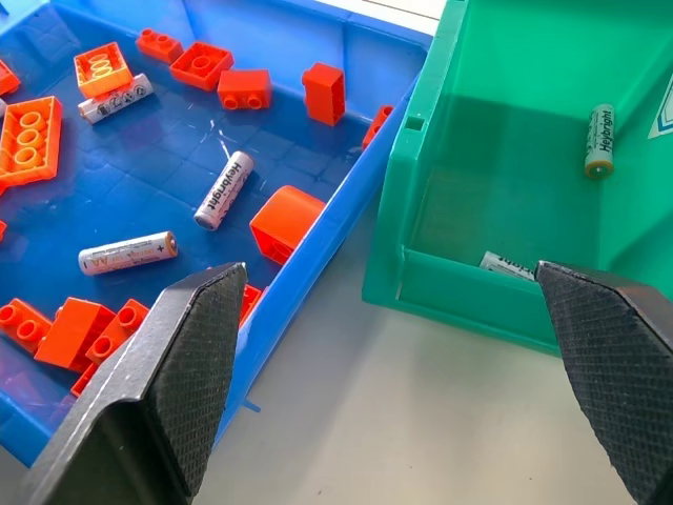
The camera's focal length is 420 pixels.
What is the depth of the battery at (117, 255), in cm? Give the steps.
Actual size ≈ 5.2 cm
Endpoints: (79, 264), (175, 243)
Size in pixels = √((175 − 79)² + (264 − 243)²) = 98 px
Distance = focal length × actual size / size in pixels = 420 × 5.2 / 98 = 22.3 cm
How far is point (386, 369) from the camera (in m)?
0.201
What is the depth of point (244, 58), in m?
0.309
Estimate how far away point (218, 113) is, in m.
0.293
